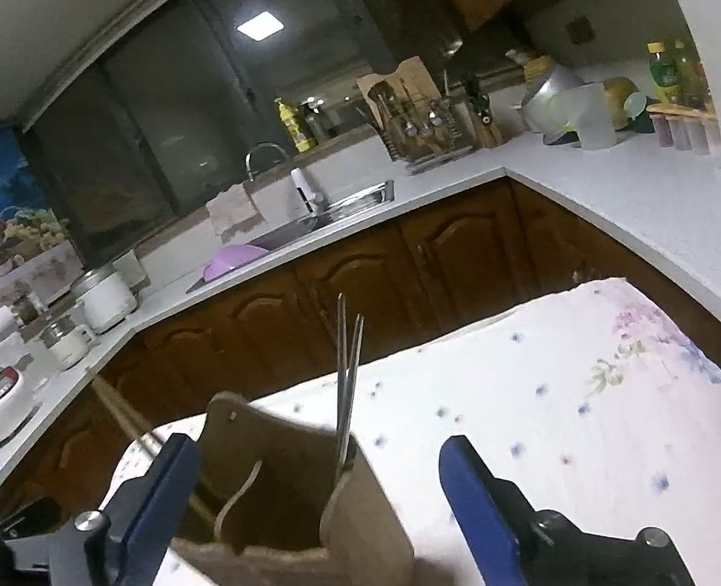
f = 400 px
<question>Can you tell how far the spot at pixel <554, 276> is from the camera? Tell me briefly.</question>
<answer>Estimated at 1.00 meters.</answer>
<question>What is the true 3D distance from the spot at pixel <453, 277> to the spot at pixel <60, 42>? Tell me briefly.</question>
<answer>The distance is about 2.20 meters.</answer>
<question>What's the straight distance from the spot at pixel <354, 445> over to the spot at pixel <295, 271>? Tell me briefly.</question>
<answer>About 1.07 meters.</answer>
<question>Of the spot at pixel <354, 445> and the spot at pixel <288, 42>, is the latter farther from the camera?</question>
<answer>Yes</answer>
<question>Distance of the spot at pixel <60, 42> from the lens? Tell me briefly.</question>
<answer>I'd estimate 1.34 meters.</answer>
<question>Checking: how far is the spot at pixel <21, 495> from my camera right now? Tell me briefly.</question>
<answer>0.70 meters, roughly.</answer>
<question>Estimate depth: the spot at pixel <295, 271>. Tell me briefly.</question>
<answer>About 1.26 meters.</answer>
